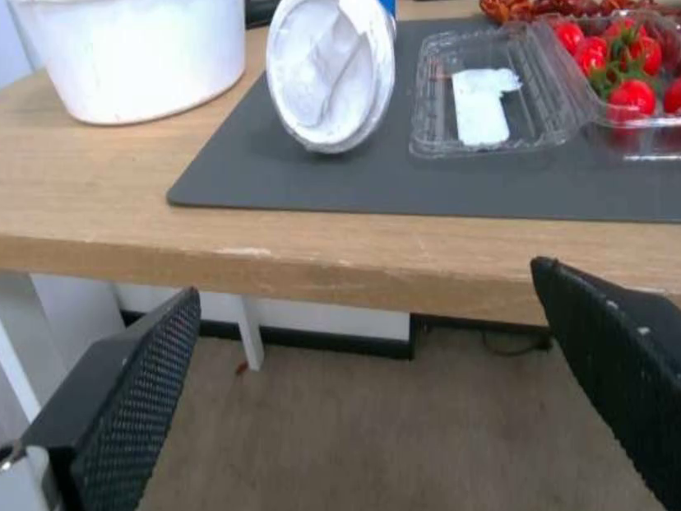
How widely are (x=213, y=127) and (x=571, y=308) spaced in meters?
0.31

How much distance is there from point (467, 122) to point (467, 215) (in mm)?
94

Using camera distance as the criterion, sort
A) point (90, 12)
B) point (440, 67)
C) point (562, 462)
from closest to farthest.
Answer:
point (90, 12), point (440, 67), point (562, 462)

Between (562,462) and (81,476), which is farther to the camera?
(562,462)

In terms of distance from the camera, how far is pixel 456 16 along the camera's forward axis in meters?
0.56

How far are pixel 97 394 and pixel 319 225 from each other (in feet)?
0.54

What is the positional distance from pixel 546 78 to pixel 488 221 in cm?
13.5

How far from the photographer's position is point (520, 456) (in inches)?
37.42

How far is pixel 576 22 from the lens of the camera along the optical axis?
0.38m

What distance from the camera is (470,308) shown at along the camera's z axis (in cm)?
20.3

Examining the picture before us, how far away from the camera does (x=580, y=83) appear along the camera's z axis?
262 mm

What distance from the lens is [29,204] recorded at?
0.28 metres

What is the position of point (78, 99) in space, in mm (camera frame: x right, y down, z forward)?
(-239, -106, 356)

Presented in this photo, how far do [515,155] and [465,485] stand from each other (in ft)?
2.62

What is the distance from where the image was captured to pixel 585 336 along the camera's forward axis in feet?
0.32

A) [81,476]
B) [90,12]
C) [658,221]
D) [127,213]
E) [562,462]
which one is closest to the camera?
[81,476]

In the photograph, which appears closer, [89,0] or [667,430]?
[667,430]

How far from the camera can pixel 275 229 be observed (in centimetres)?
23.4

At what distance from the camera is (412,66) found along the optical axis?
41.4cm

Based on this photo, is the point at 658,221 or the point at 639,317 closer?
the point at 639,317

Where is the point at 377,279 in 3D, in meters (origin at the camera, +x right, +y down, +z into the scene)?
(0.019, 0.009, 0.207)

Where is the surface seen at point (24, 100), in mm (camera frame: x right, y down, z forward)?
(-363, -133, 446)

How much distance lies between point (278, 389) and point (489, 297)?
98.2 centimetres
